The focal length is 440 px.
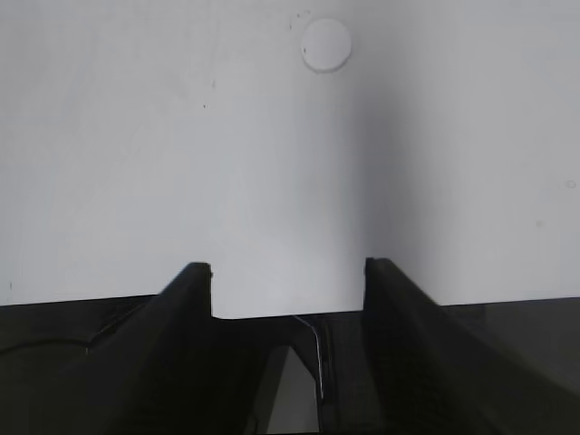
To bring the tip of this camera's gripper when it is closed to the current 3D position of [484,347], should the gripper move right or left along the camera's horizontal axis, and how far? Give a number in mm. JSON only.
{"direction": "right", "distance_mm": 35}

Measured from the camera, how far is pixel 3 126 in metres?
0.381

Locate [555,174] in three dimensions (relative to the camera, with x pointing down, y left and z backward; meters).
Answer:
(-0.020, -0.198, -0.337)

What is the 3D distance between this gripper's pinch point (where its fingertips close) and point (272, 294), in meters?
0.242

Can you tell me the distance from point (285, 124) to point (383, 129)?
78 mm

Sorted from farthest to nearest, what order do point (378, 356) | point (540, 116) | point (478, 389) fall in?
point (540, 116) → point (378, 356) → point (478, 389)

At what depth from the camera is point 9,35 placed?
0.380 metres

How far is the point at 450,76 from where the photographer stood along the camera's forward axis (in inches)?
13.56

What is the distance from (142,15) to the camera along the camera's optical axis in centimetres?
36.9

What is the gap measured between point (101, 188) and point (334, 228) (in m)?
0.196

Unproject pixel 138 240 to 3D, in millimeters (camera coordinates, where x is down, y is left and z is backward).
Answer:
(33, 127, -369)

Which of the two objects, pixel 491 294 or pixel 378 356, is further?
pixel 491 294

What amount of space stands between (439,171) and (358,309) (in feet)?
0.409

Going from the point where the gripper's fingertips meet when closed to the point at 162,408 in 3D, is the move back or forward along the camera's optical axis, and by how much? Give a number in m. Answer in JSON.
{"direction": "back", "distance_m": 0.042}

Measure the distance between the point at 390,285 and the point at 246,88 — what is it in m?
0.288

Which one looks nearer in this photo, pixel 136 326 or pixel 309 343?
pixel 136 326

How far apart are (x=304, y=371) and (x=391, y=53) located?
0.869ft

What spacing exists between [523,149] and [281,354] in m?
0.250

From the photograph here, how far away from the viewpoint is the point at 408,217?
34.7 cm

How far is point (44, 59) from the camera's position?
378 millimetres

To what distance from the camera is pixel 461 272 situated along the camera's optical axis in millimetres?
343

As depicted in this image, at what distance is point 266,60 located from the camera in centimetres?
35.9

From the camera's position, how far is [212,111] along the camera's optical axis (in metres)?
0.363

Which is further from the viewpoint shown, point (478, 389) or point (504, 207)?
point (504, 207)

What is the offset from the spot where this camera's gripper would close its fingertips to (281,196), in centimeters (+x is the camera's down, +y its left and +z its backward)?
(-2.9, 0.7, -23.6)

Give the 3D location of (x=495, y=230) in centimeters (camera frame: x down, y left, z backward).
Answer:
(2.3, -15.5, -34.1)

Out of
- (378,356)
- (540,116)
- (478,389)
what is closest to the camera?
(478,389)
